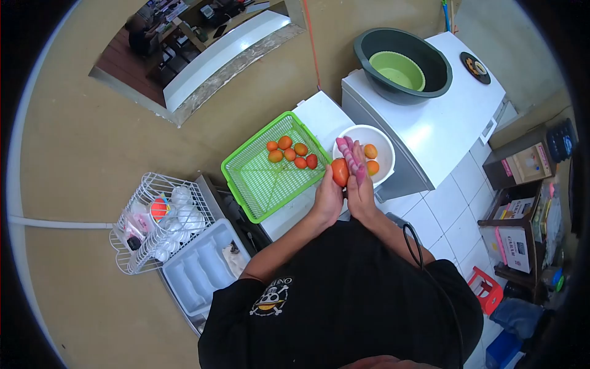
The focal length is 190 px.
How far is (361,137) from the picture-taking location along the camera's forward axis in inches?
23.85

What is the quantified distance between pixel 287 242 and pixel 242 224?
0.65 m

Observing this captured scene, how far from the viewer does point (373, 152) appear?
609mm

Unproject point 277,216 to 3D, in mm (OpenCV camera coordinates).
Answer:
(-62, 95, 705)

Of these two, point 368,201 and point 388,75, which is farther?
point 388,75

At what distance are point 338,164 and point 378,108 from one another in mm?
436

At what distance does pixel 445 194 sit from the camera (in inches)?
47.17

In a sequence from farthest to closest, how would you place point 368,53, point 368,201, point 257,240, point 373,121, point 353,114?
point 257,240
point 353,114
point 373,121
point 368,53
point 368,201

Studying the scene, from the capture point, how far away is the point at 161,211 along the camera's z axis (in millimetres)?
496

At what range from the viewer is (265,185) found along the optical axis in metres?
0.72

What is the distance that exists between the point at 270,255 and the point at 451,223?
159.3 centimetres

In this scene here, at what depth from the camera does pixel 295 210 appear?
2.287 ft

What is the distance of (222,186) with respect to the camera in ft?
2.91

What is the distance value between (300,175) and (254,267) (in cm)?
39.4

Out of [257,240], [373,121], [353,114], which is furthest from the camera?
[257,240]

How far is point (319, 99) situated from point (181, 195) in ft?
2.22

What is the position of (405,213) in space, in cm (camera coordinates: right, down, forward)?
(85.9, 17.6, 126.5)

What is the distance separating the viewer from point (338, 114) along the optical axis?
669mm

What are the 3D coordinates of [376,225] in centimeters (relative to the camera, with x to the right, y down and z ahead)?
(17.9, 7.5, 38.0)

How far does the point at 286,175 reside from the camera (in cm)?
70.4

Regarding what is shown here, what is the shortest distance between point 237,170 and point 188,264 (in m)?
0.47

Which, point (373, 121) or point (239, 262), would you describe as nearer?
point (239, 262)

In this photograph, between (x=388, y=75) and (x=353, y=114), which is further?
(x=353, y=114)
